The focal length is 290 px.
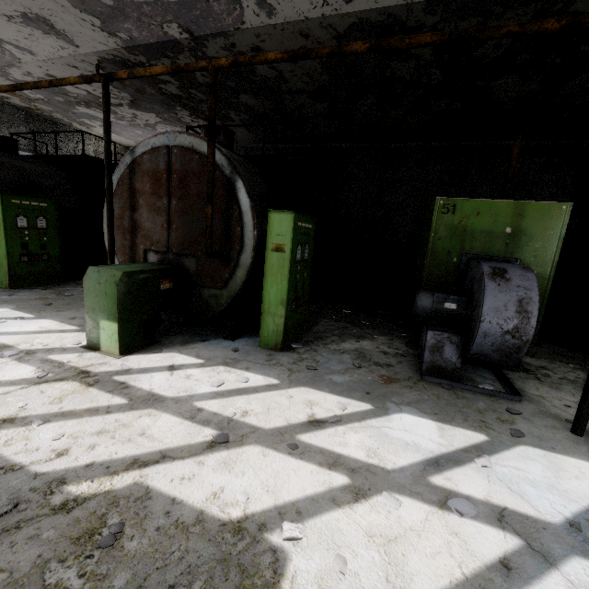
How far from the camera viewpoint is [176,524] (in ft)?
6.90

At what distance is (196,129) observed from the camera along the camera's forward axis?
15141mm

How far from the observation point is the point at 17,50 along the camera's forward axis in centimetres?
915

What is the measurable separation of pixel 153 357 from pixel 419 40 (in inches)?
220

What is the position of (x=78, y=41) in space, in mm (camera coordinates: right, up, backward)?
(-6166, 7218, -8414)

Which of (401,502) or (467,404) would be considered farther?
(467,404)

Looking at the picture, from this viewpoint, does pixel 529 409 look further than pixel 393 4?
No

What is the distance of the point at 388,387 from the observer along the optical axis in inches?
172

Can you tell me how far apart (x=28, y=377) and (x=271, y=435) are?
10.6ft

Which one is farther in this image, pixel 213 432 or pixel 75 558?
pixel 213 432

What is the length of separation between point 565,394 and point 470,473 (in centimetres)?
320

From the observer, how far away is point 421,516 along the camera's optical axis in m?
2.33

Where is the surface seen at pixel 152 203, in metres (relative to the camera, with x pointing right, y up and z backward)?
(-2.75, 1.75, -5.70)

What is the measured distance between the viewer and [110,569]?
5.90ft

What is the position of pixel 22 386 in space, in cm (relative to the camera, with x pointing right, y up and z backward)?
(-329, -112, -356)

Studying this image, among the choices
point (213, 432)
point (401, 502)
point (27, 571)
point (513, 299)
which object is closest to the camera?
point (27, 571)

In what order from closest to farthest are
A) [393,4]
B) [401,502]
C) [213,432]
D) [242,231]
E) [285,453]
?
[401,502]
[285,453]
[213,432]
[242,231]
[393,4]

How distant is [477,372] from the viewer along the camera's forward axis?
205 inches

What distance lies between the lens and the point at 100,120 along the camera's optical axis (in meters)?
15.1

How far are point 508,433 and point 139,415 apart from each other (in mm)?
4290

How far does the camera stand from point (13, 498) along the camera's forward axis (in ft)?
7.07

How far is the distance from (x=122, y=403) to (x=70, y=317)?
3.76 metres

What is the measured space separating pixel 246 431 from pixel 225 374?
1317mm
